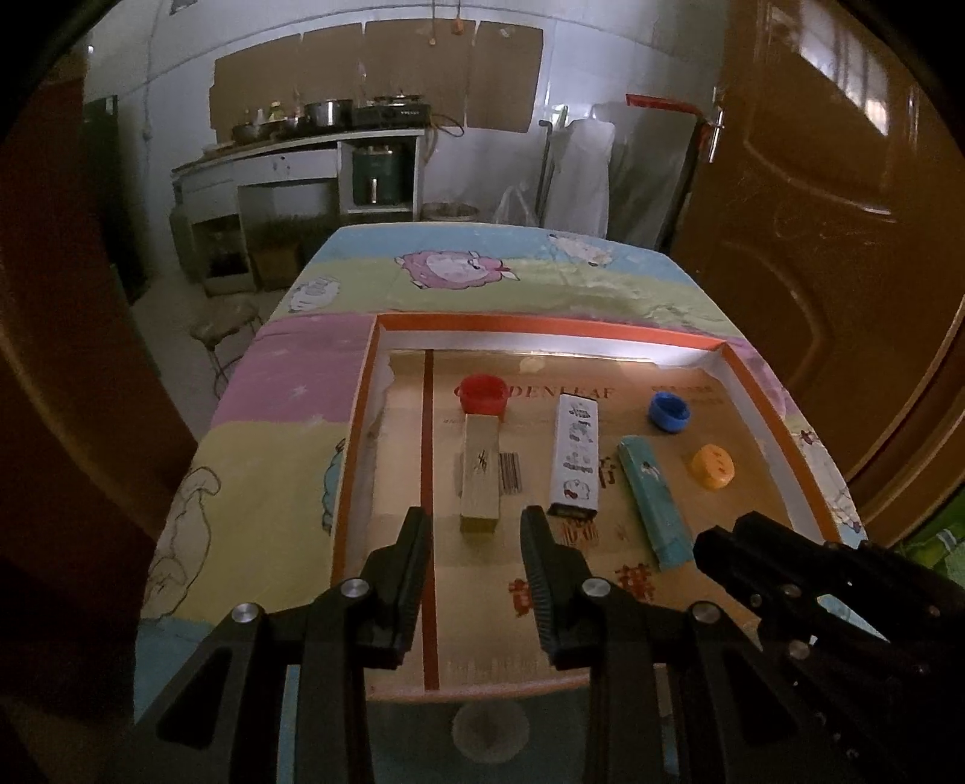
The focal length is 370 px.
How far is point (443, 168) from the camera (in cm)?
156.3
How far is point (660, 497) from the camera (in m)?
0.182
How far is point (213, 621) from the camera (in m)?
0.124
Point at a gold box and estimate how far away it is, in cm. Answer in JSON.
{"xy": [480, 474], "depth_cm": 17.7}
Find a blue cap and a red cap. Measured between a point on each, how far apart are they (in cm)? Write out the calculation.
Blue cap: at (670, 412), depth ≈ 22.9 cm
Red cap: at (480, 392), depth ≈ 22.5 cm
Offset across the image ≈ 13.0 cm
Depth offset = 22.9 - 22.5 = 0.4 cm
Straight-line distance = √(offset across the image² + depth offset²) = √(13.0² + 0.4²) = 13.0 cm
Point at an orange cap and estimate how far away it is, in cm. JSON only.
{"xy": [712, 466], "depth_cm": 19.9}
